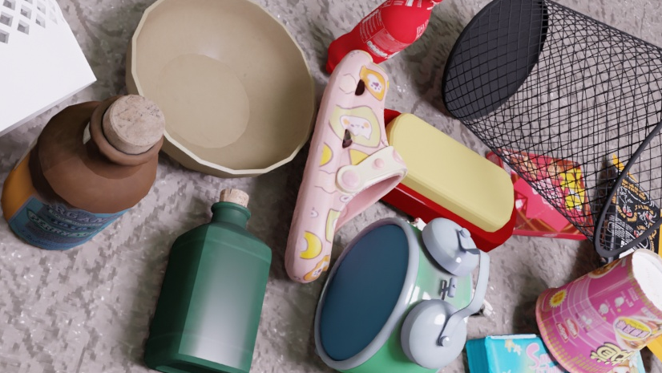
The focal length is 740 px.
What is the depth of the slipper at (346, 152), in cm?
59.0
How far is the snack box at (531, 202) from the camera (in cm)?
78.9
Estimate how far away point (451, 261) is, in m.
0.64
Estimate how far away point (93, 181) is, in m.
0.40
